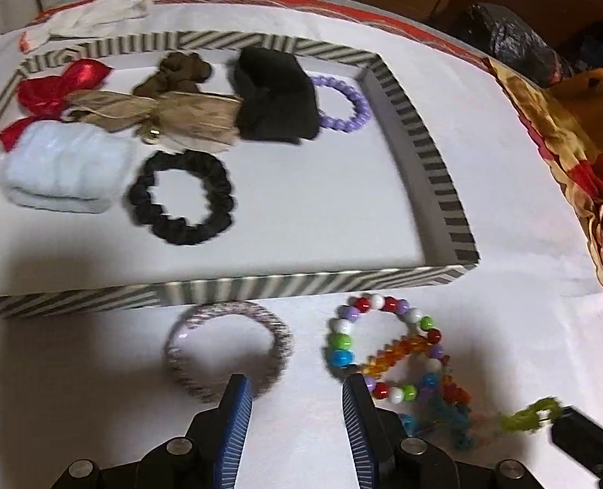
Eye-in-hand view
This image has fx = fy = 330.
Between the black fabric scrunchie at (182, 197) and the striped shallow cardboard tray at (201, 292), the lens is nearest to the striped shallow cardboard tray.
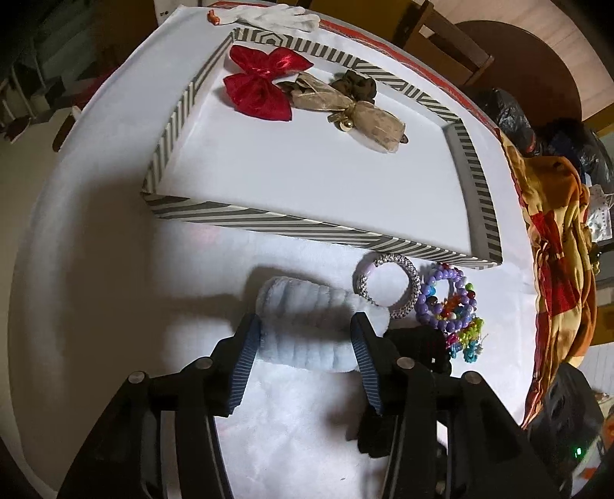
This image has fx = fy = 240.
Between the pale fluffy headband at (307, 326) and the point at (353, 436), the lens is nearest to the pale fluffy headband at (307, 326).
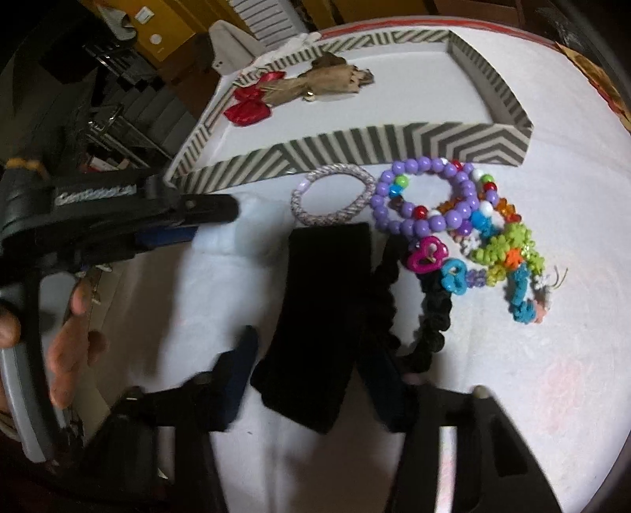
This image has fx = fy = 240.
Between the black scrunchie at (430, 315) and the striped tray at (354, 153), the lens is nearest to the black scrunchie.
